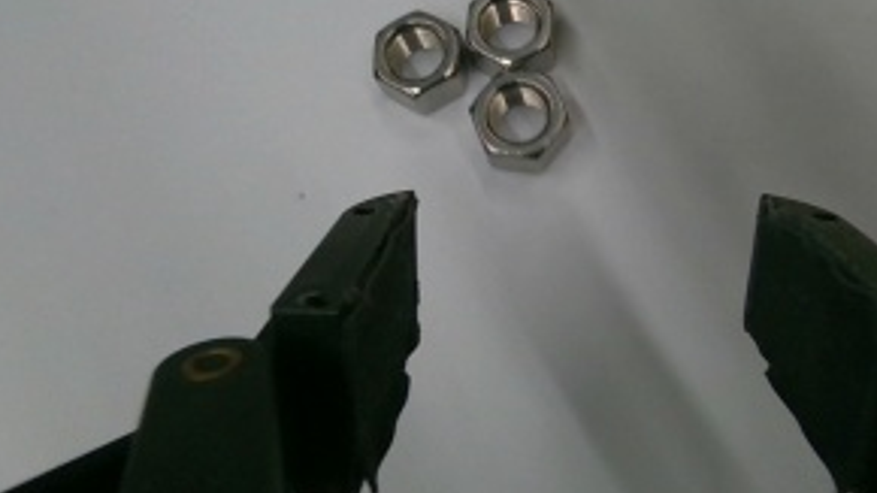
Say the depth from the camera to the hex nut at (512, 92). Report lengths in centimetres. 15.6
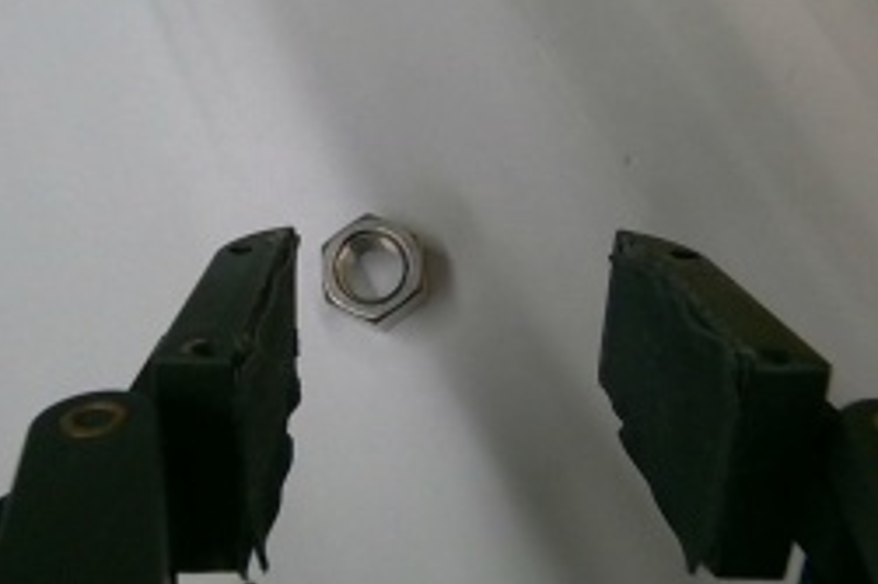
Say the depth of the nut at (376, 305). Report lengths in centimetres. 15.5
